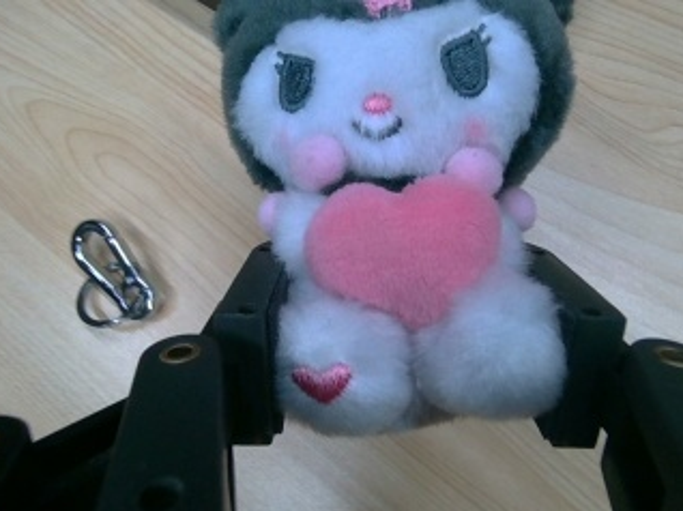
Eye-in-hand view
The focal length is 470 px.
<question>in camera coordinates (x forward, y left, z up), what is the position of the metal clip? use cm.</question>
<answer>(19.4, 10.0, -1.0)</answer>
<question>Can you work out the 3D position of the pink heart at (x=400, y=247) relative to the camera? Please use x forward, y left, z up and give the numbers in cm.</question>
<answer>(7.7, -0.7, 0.2)</answer>
<question>in camera coordinates (x forward, y left, z up), what is the position of the plush toy? use cm.</question>
<answer>(8.4, -0.7, 2.9)</answer>
